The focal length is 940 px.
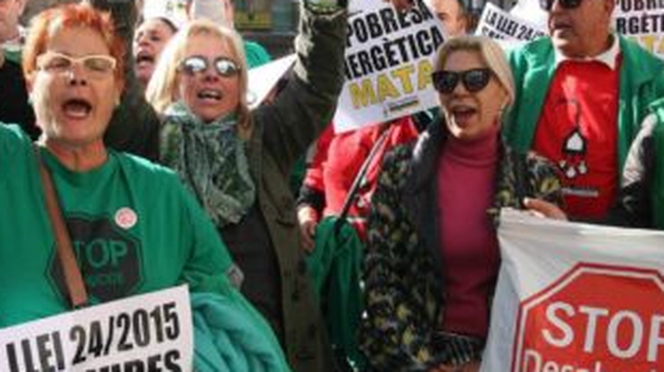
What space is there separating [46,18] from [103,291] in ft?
2.56

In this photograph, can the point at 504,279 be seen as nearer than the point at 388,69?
Yes

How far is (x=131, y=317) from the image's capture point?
2438mm

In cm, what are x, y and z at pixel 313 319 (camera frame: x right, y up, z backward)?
(-6, -47, -336)

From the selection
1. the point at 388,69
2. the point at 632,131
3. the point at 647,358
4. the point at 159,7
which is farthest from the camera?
the point at 159,7

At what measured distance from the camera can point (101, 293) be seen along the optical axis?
246 cm

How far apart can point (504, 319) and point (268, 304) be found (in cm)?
80

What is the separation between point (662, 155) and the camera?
296cm

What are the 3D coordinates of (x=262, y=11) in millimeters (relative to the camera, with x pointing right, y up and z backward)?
(-3387, 8515, -45302)

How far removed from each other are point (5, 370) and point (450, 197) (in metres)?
1.58

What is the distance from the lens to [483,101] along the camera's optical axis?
3.25 m

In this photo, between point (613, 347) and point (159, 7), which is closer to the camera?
point (613, 347)

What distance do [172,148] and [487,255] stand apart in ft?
3.72

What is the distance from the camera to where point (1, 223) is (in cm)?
239

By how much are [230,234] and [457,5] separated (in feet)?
8.96

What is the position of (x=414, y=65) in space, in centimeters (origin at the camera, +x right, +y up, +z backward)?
(40, 59, -454)

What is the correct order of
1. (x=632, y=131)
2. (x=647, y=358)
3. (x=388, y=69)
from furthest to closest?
(x=388, y=69)
(x=632, y=131)
(x=647, y=358)

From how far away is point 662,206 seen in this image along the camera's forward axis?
2996 mm

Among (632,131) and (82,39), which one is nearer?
(82,39)

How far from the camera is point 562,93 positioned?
12.7 feet

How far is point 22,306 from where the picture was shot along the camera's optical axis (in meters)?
2.38

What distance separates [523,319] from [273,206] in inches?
36.5

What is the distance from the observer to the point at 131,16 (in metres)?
3.22
